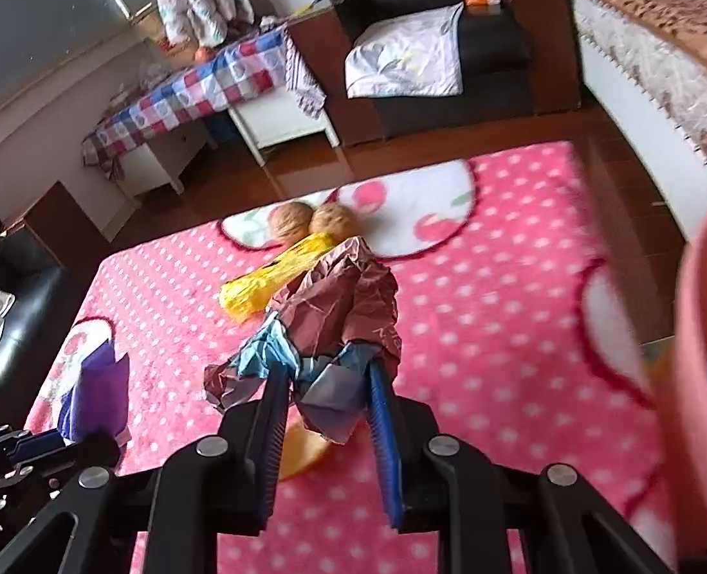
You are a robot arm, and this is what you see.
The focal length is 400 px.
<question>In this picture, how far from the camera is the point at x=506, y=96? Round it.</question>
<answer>~112 cm</answer>
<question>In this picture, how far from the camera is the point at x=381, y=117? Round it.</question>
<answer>~129 cm</answer>
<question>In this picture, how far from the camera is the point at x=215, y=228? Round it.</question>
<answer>~37 cm</answer>
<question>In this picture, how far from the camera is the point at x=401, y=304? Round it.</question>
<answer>~25 cm</answer>
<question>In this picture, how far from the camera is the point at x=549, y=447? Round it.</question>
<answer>~16 cm</answer>
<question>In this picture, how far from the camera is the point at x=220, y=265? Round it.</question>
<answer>~34 cm</answer>
